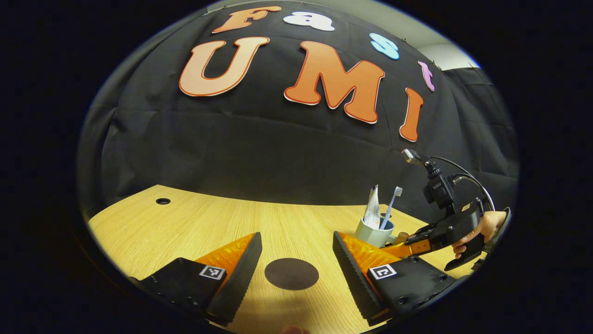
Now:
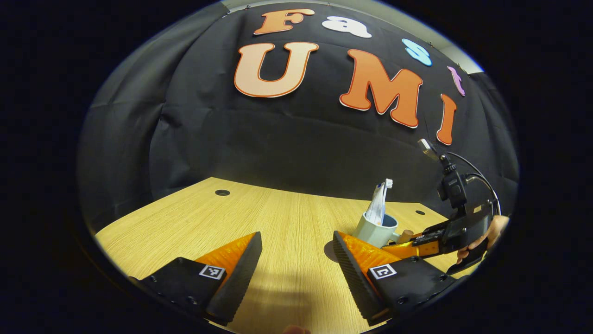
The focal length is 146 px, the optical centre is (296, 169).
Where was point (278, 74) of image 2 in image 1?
[221, 71]
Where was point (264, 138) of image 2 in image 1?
[203, 141]
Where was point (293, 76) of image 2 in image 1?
[235, 72]
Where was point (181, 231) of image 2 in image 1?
[123, 239]
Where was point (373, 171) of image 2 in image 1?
[324, 173]
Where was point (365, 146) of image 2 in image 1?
[314, 145]
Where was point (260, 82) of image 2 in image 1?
[202, 80]
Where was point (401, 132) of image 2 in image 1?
[357, 129]
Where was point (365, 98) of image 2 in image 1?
[314, 91]
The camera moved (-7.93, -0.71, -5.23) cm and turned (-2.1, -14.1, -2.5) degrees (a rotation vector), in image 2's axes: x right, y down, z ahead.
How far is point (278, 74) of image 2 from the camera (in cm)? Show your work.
Match in image 1: (221, 71)
Lens distortion: too large to triangulate
Depth by eye ≈ 42.0 cm
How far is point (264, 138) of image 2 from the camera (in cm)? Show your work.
Match in image 1: (203, 141)
Lens distortion: too large to triangulate
Depth by eye ≈ 51.9 cm
